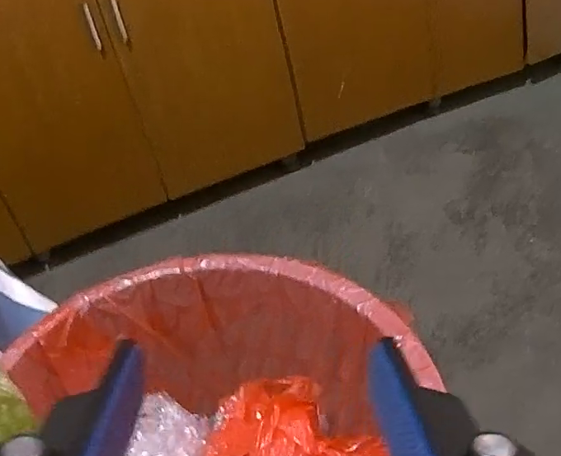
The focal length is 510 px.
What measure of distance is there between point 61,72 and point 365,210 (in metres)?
0.748

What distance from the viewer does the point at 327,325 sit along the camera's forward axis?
0.306 m

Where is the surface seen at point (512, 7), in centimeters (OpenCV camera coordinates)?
(70.4, -65.7, 130.6)

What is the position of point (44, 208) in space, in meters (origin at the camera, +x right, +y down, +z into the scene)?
(-0.564, -0.047, 1.119)

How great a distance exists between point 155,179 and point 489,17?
1042 millimetres

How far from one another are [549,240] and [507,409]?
0.416 meters

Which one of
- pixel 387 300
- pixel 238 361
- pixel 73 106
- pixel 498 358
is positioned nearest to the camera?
pixel 238 361

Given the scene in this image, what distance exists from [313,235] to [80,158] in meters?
0.561

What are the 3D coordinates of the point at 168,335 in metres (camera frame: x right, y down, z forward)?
(-0.079, 0.076, 0.349)

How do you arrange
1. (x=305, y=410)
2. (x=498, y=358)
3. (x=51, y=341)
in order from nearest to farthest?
(x=305, y=410), (x=51, y=341), (x=498, y=358)

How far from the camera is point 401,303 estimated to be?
3.026ft

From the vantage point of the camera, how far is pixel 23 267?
119.1 centimetres

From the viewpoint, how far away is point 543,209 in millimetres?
1029

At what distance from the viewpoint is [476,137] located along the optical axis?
4.263 ft

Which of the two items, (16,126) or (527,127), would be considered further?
(527,127)

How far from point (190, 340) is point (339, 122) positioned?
1.043 metres

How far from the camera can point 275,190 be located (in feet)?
4.235

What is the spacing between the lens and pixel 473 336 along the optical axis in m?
0.818

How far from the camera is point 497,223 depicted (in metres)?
1.027

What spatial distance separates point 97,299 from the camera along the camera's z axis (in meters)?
0.323

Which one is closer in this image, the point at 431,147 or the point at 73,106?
the point at 73,106

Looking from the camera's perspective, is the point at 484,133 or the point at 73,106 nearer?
the point at 73,106

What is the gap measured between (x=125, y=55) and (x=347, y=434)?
37.19 inches
